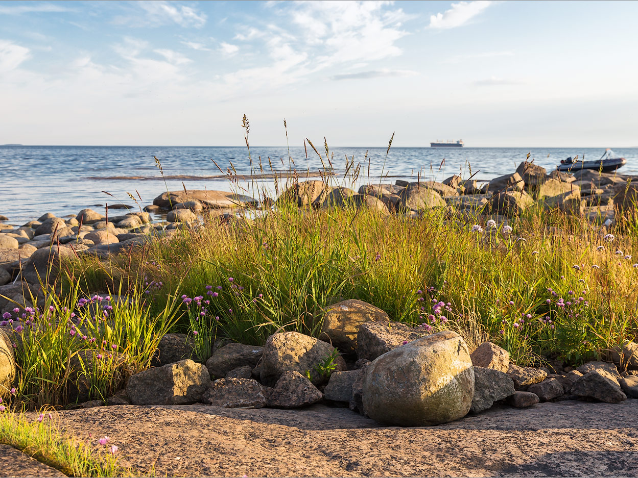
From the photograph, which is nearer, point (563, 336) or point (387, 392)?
point (387, 392)

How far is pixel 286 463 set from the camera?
2.06 m

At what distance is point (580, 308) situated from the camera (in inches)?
154

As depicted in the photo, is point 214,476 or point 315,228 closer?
point 214,476

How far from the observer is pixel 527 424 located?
8.55 ft

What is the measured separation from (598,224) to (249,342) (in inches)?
200

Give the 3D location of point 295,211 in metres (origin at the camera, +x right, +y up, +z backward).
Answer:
(-0.23, 0.27, -4.69)

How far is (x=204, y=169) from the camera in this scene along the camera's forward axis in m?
37.6

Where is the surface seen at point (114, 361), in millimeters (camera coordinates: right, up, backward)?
(-1394, -836, -3313)

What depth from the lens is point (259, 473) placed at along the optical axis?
1.96 metres

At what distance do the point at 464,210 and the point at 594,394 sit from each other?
9.38 ft

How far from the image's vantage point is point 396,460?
7.03ft

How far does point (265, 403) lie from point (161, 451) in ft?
3.37

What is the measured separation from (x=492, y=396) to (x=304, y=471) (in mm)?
1563

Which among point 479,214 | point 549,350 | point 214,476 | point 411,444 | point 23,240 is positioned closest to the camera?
point 214,476

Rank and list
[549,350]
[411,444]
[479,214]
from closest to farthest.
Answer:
[411,444] → [549,350] → [479,214]

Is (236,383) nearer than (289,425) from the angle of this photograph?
No

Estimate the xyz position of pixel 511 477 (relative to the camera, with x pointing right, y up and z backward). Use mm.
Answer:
(817, -1014, -1996)

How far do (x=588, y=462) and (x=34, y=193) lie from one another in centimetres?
2506

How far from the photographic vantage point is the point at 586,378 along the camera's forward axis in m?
3.14

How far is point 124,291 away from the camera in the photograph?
5.58 meters

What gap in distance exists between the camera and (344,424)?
9.04ft

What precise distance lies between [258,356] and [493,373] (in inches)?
66.5
